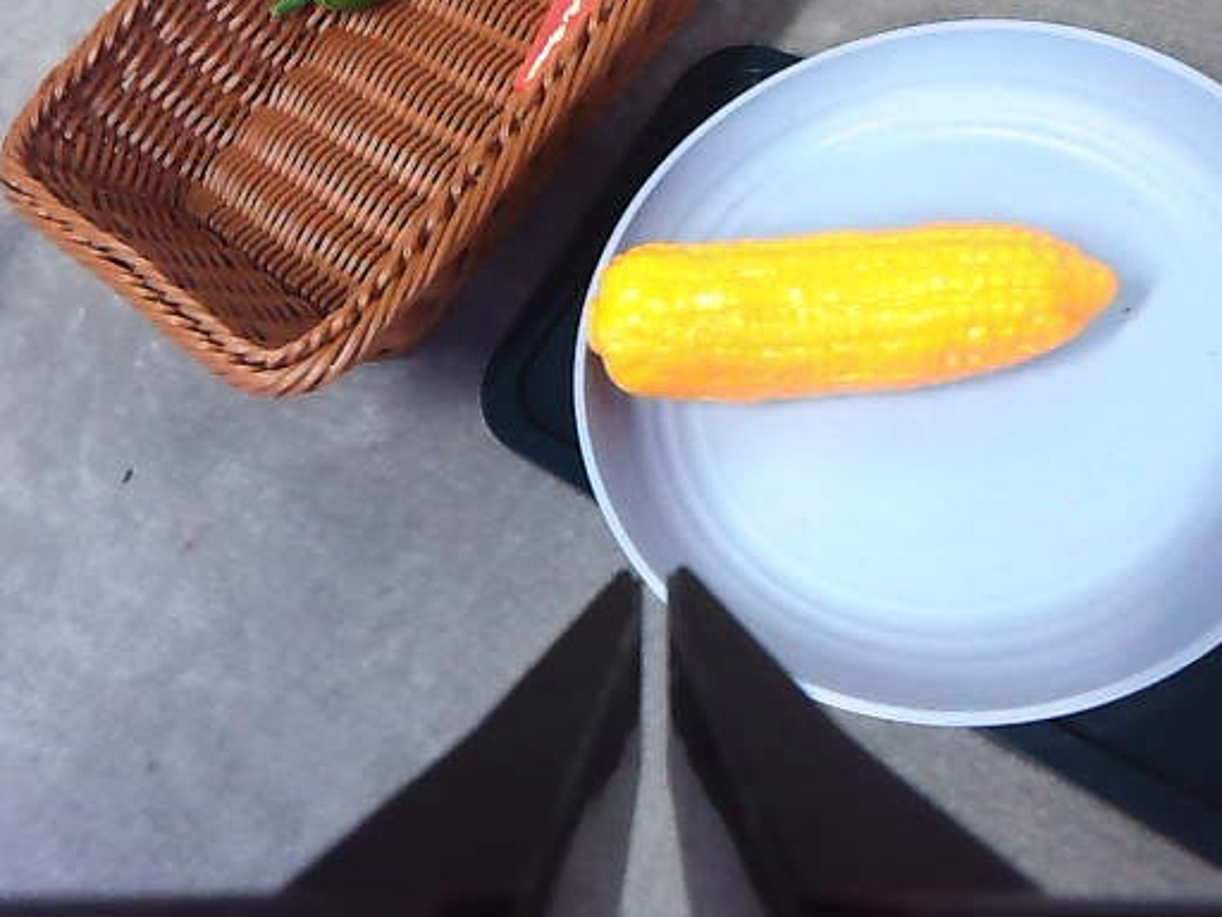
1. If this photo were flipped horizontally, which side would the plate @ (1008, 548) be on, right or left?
left
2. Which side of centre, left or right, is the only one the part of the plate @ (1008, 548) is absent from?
left
